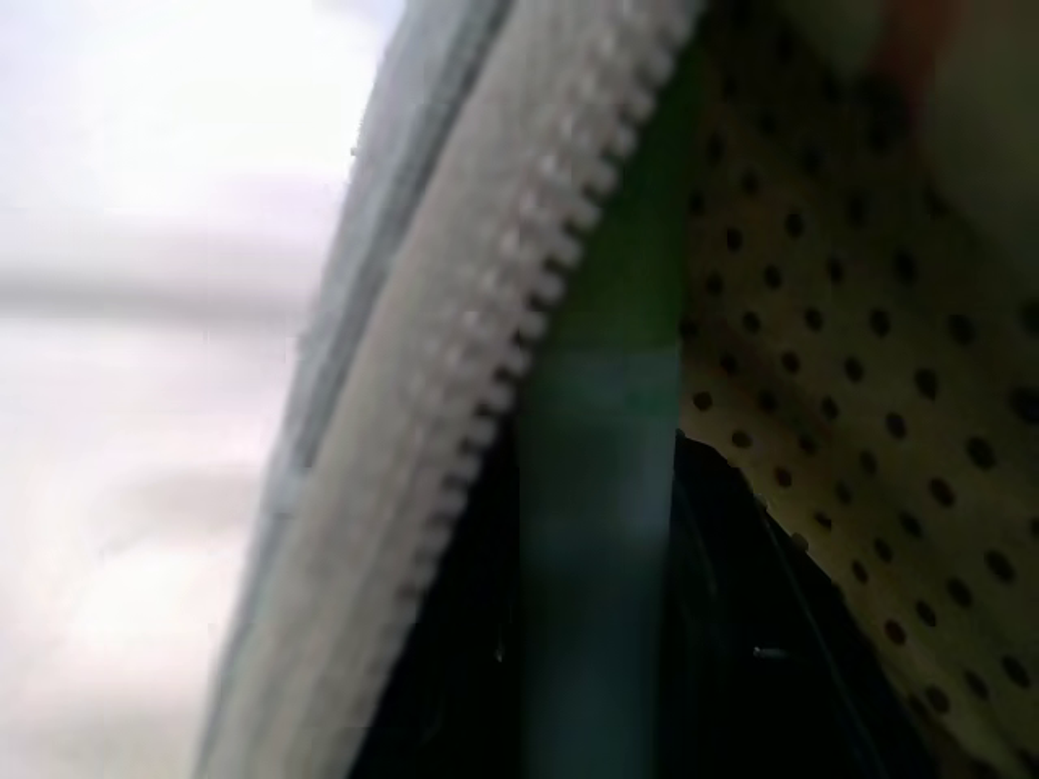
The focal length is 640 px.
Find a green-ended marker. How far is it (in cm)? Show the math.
Pixel: (596, 422)
Opposite edges: (520, 408), (677, 419)
Size in pixels = sqrt((677 - 520)**2 + (419 - 408)**2) = 157 px
Actual size ~ 1.6 cm
Distance = focal length * actual size / size in pixels = 640 * 1.6 / 157 = 6.5 cm
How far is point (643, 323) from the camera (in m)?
0.06
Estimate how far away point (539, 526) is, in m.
0.07
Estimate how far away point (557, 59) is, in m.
0.05
